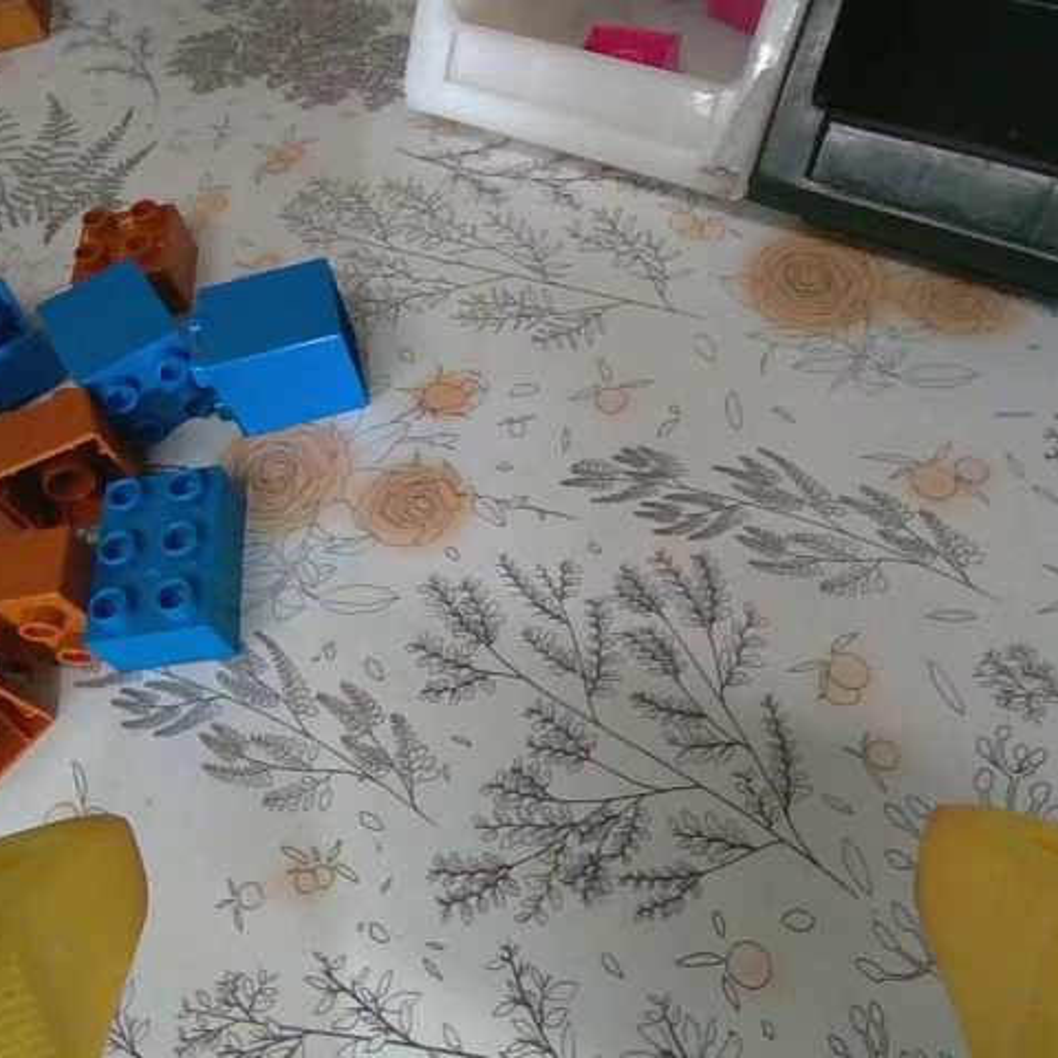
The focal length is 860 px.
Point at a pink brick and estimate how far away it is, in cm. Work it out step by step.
Pixel: (609, 38)
Edge pixels: (587, 39), (677, 52)
Span in the image = sqrt((677 - 587)^2 + (52 - 39)^2) = 91 px
True span ≈ 3.2 cm
Distance = focal length * true span / span in the image = 860 * 3.2 / 91 = 30.2 cm
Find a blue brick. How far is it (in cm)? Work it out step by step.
Pixel: (164, 607)
Edge pixels: (162, 663), (169, 474)
Span in the image = sqrt((169 - 162)^2 + (663 - 474)^2) = 189 px
True span ≈ 4.8 cm
Distance = focal length * true span / span in the image = 860 * 4.8 / 189 = 21.8 cm
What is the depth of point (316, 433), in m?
0.255
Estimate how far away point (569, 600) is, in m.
0.220
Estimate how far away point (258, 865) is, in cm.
19.4
